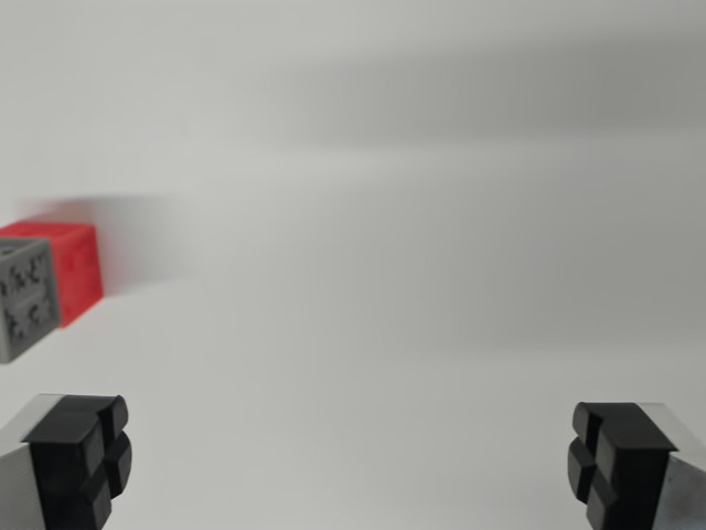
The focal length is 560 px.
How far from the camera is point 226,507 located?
1.431 ft

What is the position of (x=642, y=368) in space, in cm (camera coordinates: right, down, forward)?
(19.7, 7.1, 39.4)

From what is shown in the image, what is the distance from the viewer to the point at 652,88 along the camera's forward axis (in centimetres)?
34.2

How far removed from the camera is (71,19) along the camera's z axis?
339mm

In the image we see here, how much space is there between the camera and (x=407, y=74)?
13.49 inches

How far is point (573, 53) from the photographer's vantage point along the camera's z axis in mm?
337

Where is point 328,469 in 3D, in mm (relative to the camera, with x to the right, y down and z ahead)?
(-26, 154, 425)

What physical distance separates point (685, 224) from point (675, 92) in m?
0.08

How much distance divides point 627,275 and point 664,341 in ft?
0.19

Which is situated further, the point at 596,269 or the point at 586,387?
the point at 586,387

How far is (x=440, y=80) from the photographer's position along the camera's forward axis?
0.34 meters

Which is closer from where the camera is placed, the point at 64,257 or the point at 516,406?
the point at 64,257

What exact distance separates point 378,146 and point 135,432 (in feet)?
0.91

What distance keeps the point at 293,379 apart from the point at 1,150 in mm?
244

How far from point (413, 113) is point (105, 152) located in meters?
0.20

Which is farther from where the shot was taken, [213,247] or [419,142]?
[213,247]

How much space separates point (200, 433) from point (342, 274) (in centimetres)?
16.5

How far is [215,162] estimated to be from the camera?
36.1cm

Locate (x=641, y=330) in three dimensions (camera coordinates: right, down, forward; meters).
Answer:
(0.192, 0.044, 0.386)

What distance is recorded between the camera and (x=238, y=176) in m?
0.36

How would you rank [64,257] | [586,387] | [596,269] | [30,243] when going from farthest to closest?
[586,387]
[596,269]
[64,257]
[30,243]

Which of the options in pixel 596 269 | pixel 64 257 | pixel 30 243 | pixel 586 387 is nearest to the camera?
pixel 30 243

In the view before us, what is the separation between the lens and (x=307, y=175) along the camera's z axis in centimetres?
36.2
